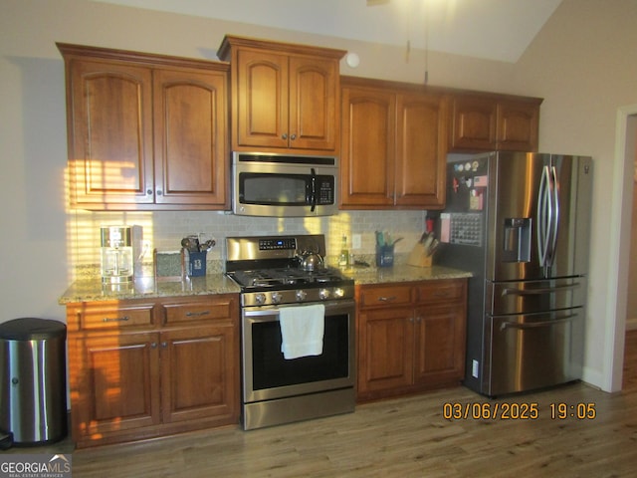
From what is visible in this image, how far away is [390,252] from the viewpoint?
3.73 m

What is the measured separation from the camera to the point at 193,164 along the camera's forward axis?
9.57 ft

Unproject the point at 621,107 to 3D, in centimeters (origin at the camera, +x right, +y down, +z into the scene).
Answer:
(223, -97, 328)

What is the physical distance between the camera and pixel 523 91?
4098mm

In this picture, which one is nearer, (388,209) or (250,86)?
(250,86)

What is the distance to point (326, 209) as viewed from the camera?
10.5 ft

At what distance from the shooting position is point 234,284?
286cm

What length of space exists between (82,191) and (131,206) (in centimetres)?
29

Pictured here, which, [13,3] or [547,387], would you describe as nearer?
[13,3]

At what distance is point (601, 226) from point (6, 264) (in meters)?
4.25

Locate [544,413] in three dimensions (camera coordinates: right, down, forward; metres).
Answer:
(1.57, 1.21, 3.10)

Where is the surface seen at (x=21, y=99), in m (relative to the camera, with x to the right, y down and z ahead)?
(-1.90, -0.89, 2.85)

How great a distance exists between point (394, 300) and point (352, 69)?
1.90 meters

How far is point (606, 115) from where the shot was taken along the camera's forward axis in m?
3.39

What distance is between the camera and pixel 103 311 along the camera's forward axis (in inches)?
99.9

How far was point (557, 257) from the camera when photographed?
3352 millimetres

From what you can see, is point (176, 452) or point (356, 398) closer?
point (176, 452)

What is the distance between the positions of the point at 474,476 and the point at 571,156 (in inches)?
92.9

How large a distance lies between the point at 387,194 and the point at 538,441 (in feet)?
6.28

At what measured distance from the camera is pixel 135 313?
102 inches

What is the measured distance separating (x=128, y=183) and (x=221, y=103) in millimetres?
792
